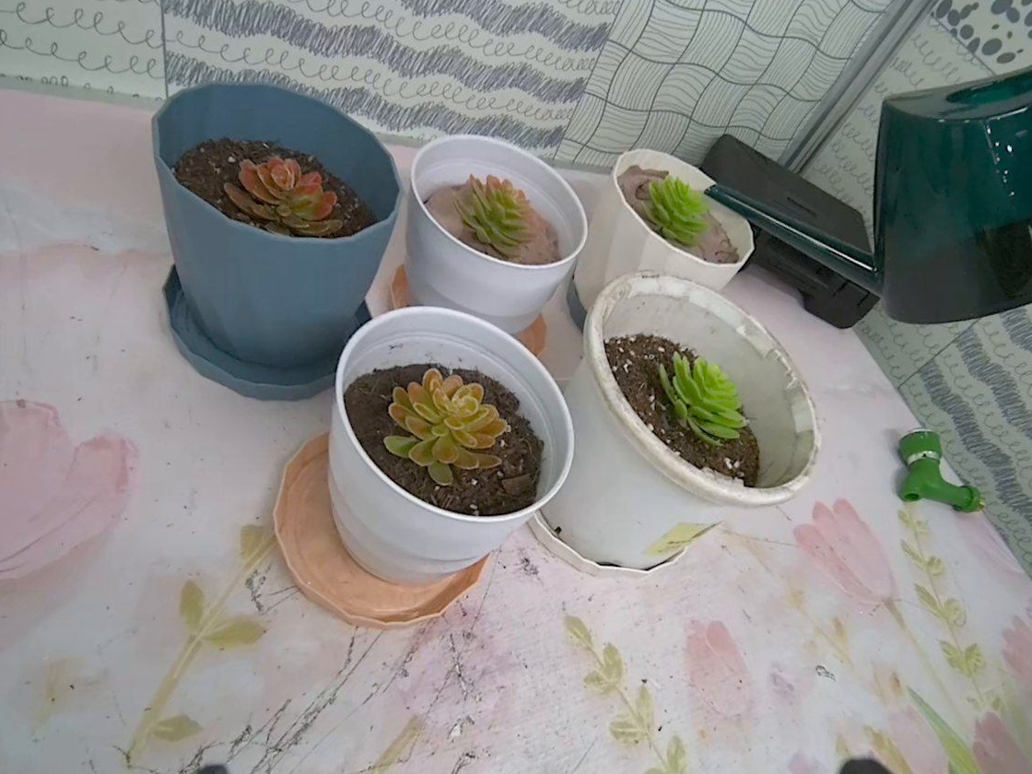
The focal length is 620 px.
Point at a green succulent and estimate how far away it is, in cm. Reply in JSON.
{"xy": [700, 389], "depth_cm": 40.2}
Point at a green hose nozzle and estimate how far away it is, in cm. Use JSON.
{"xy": [921, 447], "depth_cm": 66.9}
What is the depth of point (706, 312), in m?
0.442
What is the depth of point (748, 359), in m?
0.444
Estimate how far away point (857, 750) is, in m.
0.457
